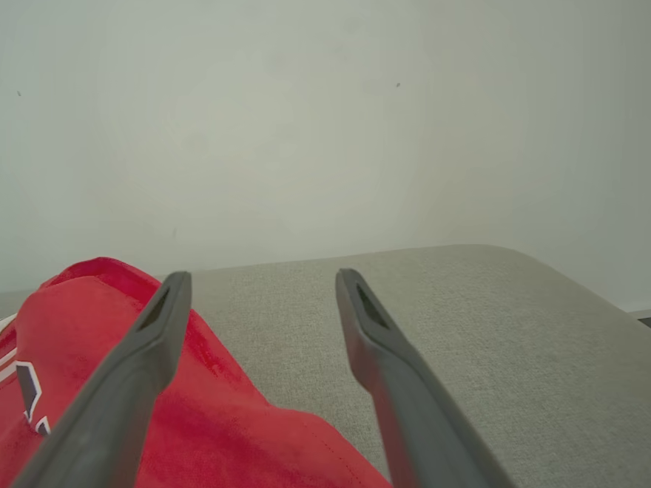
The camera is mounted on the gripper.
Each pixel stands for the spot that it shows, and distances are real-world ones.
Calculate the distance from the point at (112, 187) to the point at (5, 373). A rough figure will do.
385 mm
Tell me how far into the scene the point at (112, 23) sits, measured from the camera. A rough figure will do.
485 mm
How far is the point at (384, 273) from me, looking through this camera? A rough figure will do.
428 mm
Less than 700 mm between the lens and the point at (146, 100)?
yes
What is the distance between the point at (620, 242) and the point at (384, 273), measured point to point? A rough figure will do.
573 mm
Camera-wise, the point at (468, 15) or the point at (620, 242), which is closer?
the point at (468, 15)
